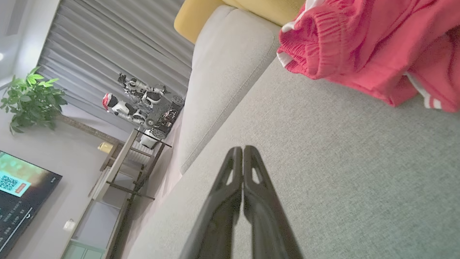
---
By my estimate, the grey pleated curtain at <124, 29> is 3.56 m from the camera.
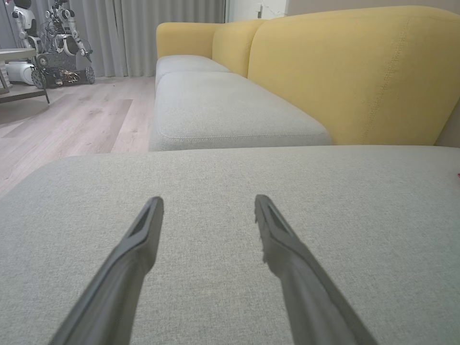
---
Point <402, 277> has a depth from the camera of 0.25 m.
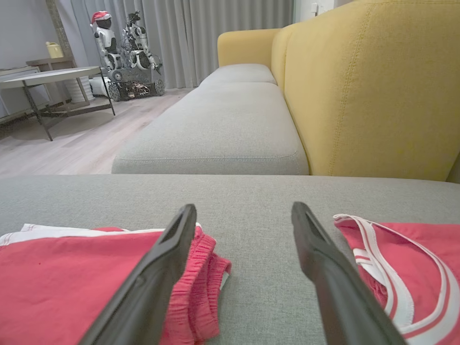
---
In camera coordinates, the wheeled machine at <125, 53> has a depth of 3.27 m.
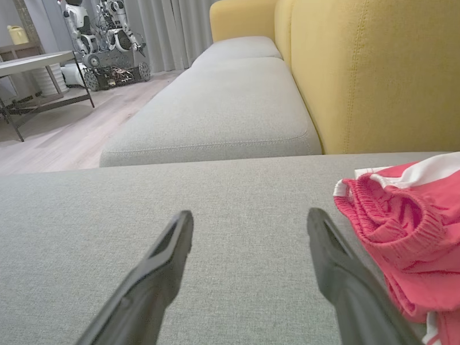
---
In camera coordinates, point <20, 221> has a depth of 0.40 m.
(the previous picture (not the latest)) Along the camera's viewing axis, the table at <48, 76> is 1.84 m out.
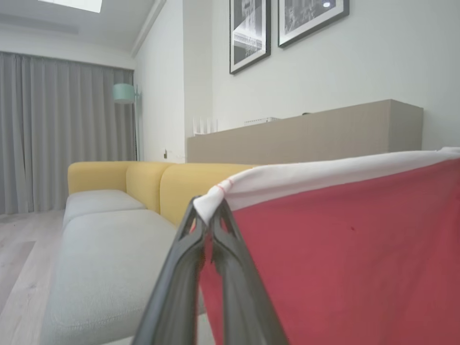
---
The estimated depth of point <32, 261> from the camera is 1.44 m.
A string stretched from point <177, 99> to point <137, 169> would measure 0.76 m.
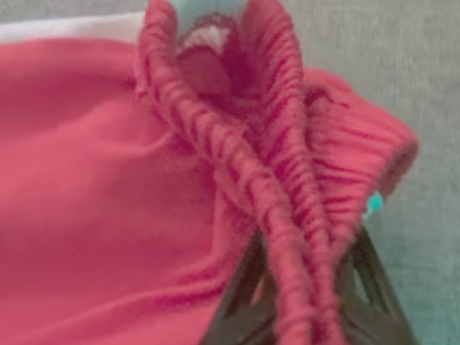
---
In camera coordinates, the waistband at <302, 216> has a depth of 0.09 m.
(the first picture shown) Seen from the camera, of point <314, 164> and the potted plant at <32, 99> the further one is the potted plant at <32, 99>.
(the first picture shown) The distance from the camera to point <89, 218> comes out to 2.39 m.
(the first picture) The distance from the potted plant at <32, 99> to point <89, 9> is 1.44 m.
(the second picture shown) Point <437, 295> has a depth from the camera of 0.23 m.
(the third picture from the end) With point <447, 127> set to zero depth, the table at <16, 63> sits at 1.50 m.
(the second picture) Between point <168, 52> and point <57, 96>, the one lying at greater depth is point <168, 52>.
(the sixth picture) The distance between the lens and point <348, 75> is 0.16 m.
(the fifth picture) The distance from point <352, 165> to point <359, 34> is 1.21 m.
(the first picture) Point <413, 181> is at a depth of 0.14 m.
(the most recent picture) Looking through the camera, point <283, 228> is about 0.09 m away.
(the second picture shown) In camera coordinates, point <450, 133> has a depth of 0.77 m.
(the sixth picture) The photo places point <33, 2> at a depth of 0.22 m.
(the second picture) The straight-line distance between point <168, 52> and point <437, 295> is 2.99 m.
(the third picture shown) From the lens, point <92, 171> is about 1.38 m away.
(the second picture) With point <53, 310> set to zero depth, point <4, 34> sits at 2.47 m.
